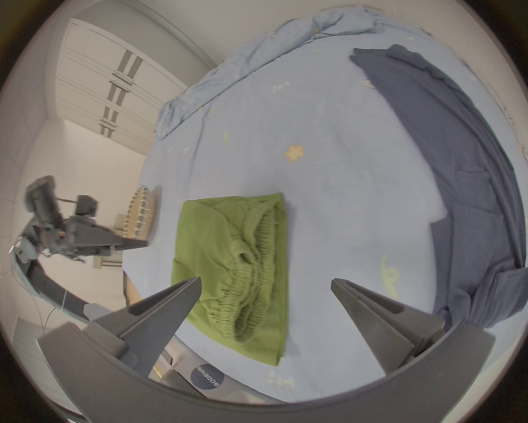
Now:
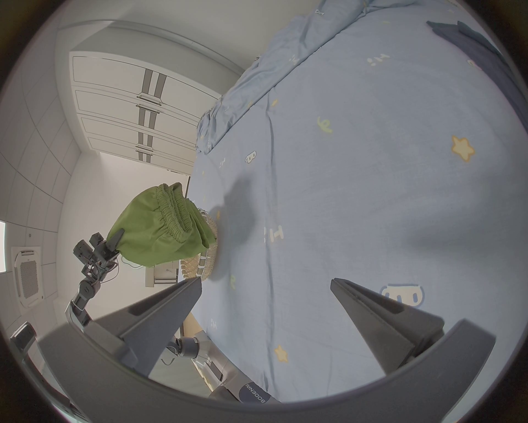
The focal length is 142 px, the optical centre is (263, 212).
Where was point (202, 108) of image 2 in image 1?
[168, 96]
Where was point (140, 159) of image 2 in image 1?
[102, 133]
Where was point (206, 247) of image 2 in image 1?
[143, 215]
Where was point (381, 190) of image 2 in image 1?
[233, 179]
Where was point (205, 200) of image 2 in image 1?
[152, 179]
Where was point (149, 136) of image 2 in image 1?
[115, 112]
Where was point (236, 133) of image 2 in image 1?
[184, 128]
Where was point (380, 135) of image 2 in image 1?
[246, 145]
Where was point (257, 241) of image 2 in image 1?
[175, 210]
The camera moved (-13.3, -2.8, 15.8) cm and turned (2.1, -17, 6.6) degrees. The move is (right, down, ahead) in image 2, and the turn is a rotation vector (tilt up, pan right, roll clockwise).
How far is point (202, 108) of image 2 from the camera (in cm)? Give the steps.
Same point in image 1: (168, 96)
Lens distortion: too large to triangulate
Depth ≈ 101.5 cm
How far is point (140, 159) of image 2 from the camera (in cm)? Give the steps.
Same point in image 1: (102, 133)
Lens distortion: too large to triangulate
Depth ≈ 160.7 cm
